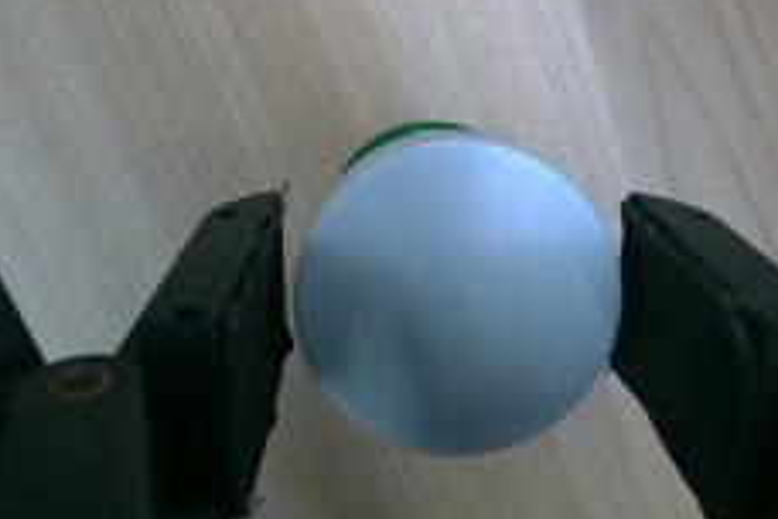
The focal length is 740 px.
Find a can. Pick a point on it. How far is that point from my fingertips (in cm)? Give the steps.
Where the fingertips would meet: at (446, 244), depth ≈ 11.2 cm
Can: at (452, 295), depth ≈ 8.4 cm
Forward = object depth − fingertip depth = 8.4 − 11.2 = -2.8 cm
Right of the fingertips ≈ -0.2 cm
Down from the fingertips ≈ 0.4 cm
Straight-line distance = √(forward² + right² + down²) = √((-2.8)² + (-0.2)² + 0.4²) = 2.8 cm
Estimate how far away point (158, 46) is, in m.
0.138
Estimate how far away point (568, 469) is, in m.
0.151
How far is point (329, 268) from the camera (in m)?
0.085
